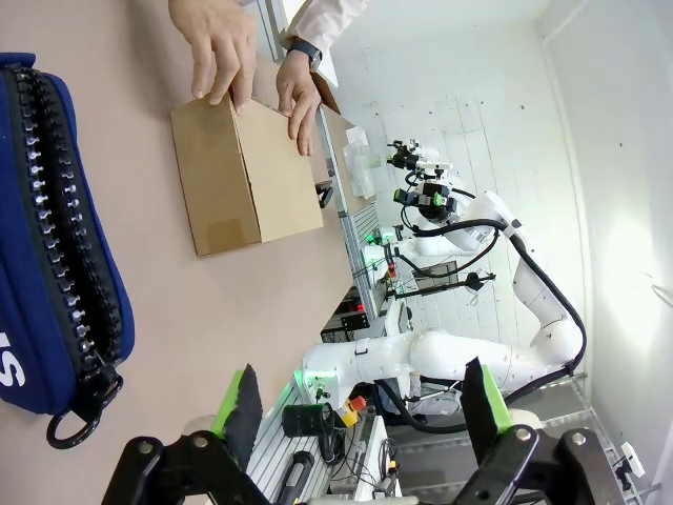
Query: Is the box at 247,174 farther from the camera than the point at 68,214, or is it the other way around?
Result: the box at 247,174
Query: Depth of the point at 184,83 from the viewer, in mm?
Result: 439 millimetres
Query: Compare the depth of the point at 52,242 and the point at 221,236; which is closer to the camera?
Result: the point at 52,242
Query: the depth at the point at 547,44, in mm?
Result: 2567 millimetres
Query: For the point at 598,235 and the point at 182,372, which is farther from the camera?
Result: the point at 598,235
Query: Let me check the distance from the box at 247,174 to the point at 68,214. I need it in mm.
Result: 239 millimetres
